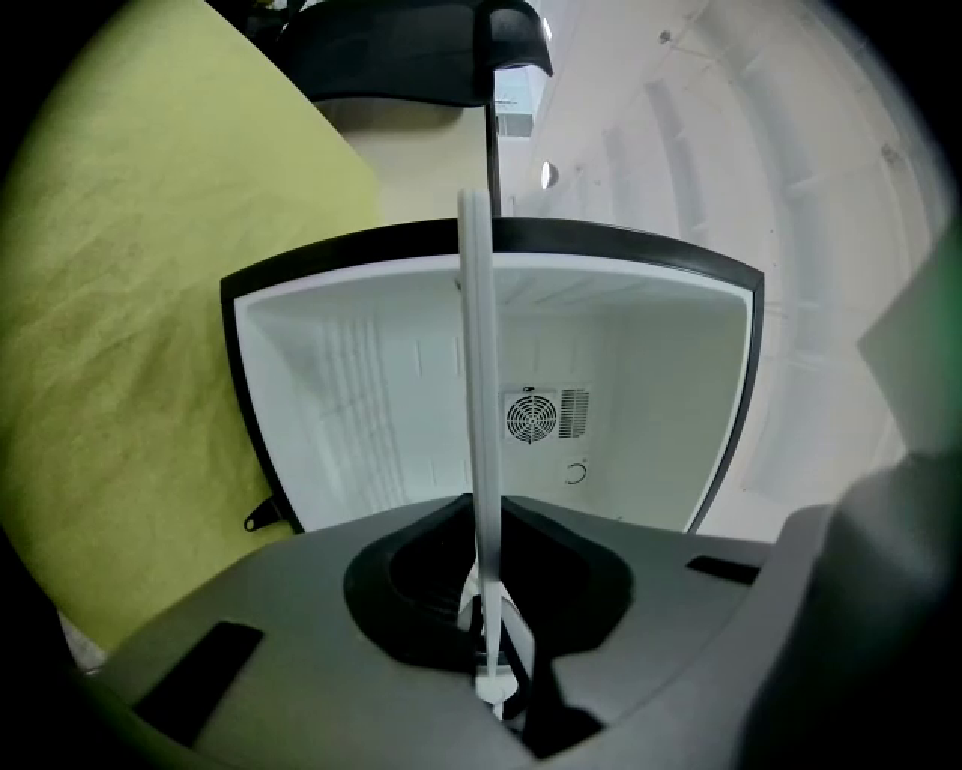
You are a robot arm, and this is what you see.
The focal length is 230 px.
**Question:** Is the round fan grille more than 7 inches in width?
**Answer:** No

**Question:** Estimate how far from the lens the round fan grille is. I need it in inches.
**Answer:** 14.2

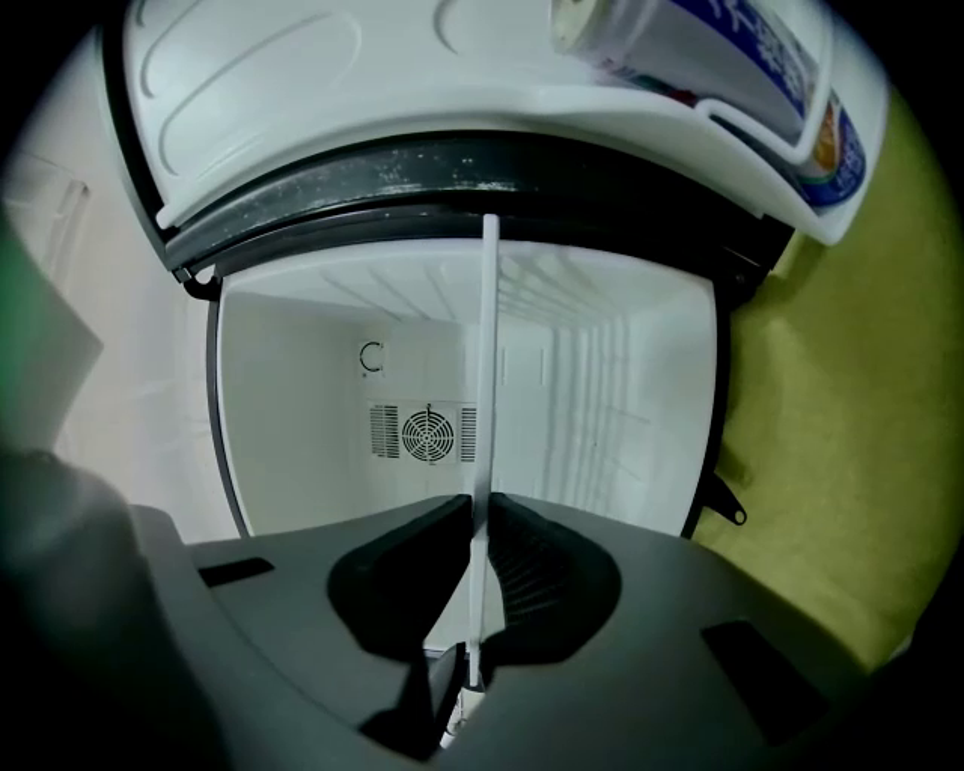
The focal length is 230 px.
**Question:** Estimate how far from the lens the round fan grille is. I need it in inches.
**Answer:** 13.6

